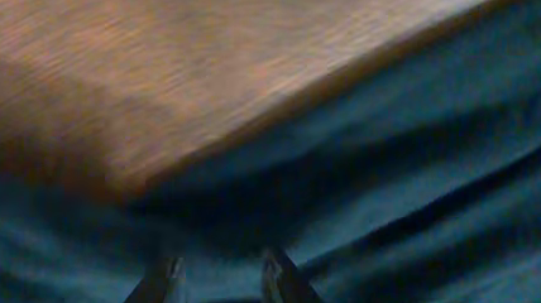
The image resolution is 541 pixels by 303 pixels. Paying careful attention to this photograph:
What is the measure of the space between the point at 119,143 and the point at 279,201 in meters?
0.057

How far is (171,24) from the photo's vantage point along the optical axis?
12.1 cm

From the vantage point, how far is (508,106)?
0.505 feet

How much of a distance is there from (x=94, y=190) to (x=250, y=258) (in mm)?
58

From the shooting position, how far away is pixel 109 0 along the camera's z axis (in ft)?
0.378

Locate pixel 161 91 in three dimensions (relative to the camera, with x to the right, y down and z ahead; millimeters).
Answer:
(-35, -19, 126)

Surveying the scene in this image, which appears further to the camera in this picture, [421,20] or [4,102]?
[421,20]

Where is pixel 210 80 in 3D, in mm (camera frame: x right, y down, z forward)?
(-19, -23, 128)

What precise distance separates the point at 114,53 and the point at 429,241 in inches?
5.13

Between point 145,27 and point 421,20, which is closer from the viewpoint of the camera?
point 145,27

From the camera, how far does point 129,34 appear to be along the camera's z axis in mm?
119

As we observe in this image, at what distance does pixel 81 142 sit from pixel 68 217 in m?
0.025

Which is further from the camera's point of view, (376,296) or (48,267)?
(376,296)

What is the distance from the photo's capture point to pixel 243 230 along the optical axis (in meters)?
0.143

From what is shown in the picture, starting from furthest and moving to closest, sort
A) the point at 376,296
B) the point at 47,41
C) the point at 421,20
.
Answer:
the point at 376,296 > the point at 421,20 > the point at 47,41

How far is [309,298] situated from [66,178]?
0.091m

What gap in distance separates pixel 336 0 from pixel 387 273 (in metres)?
0.100

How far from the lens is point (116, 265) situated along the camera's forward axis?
0.438 feet

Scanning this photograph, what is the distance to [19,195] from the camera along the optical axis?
122mm

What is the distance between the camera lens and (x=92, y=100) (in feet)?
0.398

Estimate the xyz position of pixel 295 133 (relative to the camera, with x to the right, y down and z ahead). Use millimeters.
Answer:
(8, -6, 139)

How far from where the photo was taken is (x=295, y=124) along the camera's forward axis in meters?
0.138

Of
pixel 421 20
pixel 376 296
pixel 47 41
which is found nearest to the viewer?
pixel 47 41
